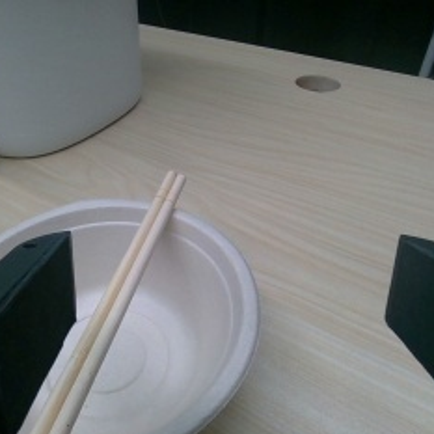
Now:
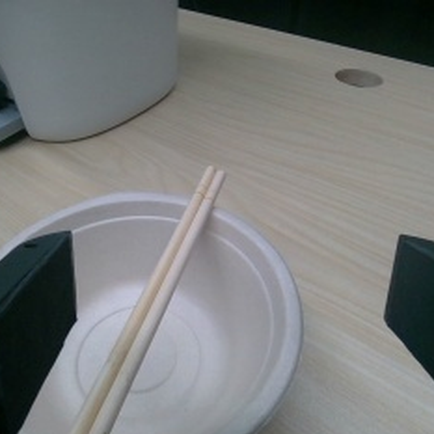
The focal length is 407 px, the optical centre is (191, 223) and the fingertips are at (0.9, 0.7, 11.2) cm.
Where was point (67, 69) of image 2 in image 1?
[30, 85]
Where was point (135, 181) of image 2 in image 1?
[102, 191]
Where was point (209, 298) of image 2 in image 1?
[174, 297]
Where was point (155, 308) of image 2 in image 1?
[117, 306]
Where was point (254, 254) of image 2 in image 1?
[213, 251]
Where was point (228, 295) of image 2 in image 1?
[192, 292]
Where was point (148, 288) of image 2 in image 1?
[110, 288]
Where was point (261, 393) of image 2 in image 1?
[220, 379]
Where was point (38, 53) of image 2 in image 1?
[0, 70]
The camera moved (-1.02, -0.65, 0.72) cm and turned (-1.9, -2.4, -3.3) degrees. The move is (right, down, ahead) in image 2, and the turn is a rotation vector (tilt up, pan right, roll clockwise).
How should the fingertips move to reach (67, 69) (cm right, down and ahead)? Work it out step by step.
Match in image 1: (30, 85)
Lens distortion: small, but the parallax is too slight for a reliable depth
Depth by eye ≈ 29.1 cm
Right of the camera = (x - centre x) · depth / focal length = (67 - 191) · 29.1 / 407 = -8.9 cm
Down from the camera = (y - centre y) · depth / focal length = (69 - 223) · 29.1 / 407 = -11.0 cm
From the fingertips = (right, down, depth) - fingertips = (-8.9, -11.0, 29.1) - (0.9, 0.7, 11.2) = (-9.8, -11.7, 17.9) cm
Between the fingers? no
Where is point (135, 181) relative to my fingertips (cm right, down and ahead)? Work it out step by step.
Match in image 1: (102, 191)
Lens distortion: small
With the camera's turn undone = (102, 191) rotated by (1.9, 2.4, 3.3) degrees = (122, 173)
Shift in x = 122 - 135 = -13 px
Pixels from centre = 122 - 191 = -69 px
Depth = (focal length · move right - pixels from centre · move ahead) / shift = (407 · (-1.02) - (-69) · 0.72) / (-13) = (-415.14 - (-49.68)) / (-13) = -365.46 / (-13) = 28.1 cm
Right of the camera = (x - centre x) · depth / focal length = (135 - 191) · 28.1 / 407 = -3.9 cm
Down from the camera = (y - centre y) · depth / focal length = (181 - 223) · 28.1 / 407 = -2.9 cm
From the fingertips = (right, down, depth) - fingertips = (-3.9, -2.9, 28.1) - (0.9, 0.7, 11.2) = (-4.8, -3.6, 16.9) cm
Between the fingers? no
